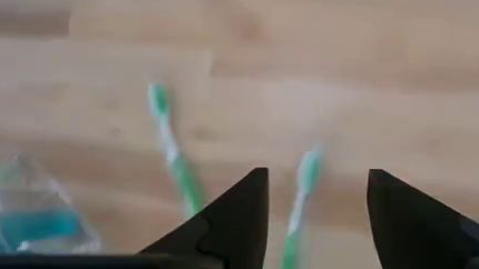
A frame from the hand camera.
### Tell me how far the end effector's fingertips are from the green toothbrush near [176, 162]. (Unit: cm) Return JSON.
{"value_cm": 21.7}

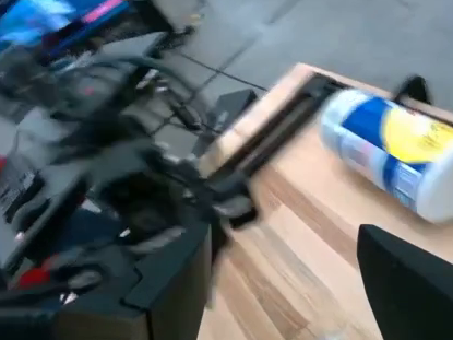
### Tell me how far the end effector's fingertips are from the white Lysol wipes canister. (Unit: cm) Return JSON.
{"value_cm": 33.4}

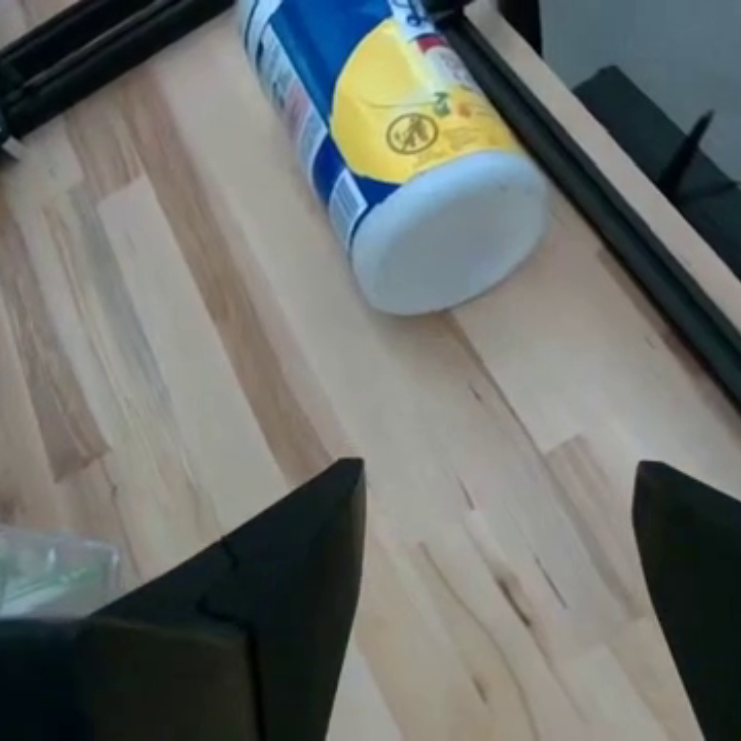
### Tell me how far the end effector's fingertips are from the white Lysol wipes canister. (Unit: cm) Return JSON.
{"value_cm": 21.5}

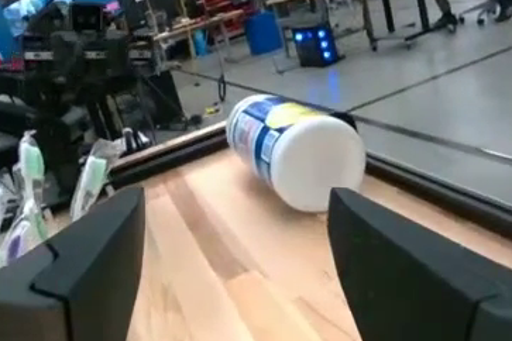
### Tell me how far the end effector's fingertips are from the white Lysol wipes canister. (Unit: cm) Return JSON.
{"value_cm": 39.2}

